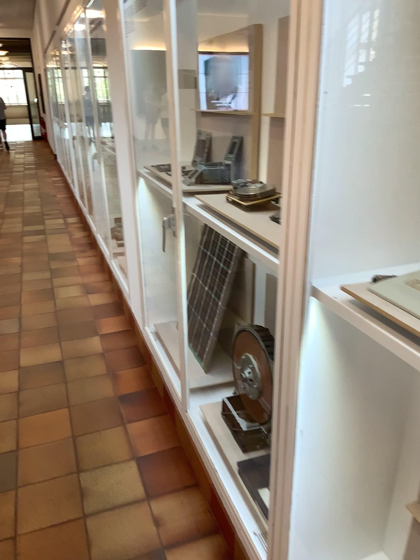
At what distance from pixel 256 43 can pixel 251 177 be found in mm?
498

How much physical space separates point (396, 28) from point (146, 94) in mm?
1874

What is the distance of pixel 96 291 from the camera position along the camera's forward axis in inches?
153

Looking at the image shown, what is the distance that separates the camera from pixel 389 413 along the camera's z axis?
4.16 feet

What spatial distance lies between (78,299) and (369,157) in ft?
10.2

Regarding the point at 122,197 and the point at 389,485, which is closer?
the point at 389,485

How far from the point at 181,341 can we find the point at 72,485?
0.90 meters

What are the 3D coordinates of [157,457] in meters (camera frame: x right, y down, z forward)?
(-0.23, 0.83, 2.12)

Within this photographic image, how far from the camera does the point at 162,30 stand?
2359mm

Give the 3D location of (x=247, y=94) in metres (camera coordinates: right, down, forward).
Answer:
(0.15, -0.72, 1.87)

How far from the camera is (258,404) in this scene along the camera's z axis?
1.85 m

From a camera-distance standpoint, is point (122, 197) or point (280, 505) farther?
point (122, 197)

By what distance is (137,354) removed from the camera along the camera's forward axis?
9.70 ft

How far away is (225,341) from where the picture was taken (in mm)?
2549

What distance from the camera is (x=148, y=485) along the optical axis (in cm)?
196

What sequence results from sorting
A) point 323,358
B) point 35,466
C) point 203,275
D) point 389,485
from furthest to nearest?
point 203,275, point 35,466, point 389,485, point 323,358

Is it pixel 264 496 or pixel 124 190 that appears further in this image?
pixel 124 190

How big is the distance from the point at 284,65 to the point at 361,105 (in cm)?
36

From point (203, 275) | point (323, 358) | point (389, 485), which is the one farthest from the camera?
point (203, 275)

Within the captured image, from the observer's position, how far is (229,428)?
1.98m

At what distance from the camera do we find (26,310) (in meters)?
3.56

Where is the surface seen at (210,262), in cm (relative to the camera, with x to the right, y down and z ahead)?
(0, -6, 242)

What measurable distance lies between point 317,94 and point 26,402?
2.26 meters
